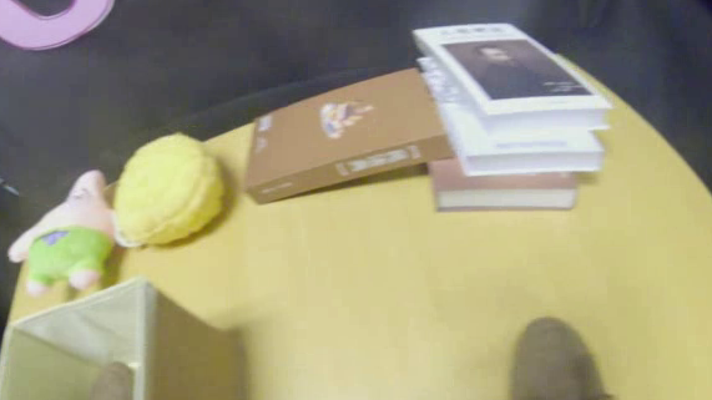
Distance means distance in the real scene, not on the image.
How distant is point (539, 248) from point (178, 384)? 15.7 inches.
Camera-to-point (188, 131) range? 35.9 inches.
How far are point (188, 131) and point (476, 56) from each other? 26.6 inches.
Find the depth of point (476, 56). 20.7 inches.
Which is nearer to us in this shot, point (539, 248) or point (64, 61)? Point (539, 248).
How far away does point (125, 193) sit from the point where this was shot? 19.6 inches.
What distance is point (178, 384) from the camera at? 10.2 inches.
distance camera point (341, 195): 21.7 inches.
